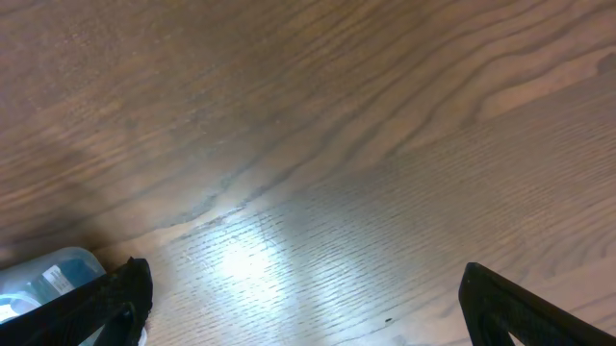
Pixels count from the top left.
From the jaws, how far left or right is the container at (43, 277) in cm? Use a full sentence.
To line the gripper up with the container at (43, 277), it needs to move 17.8 centimetres left.

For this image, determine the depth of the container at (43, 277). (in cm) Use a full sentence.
The camera sees the container at (43, 277) at a depth of 21.0 centimetres.

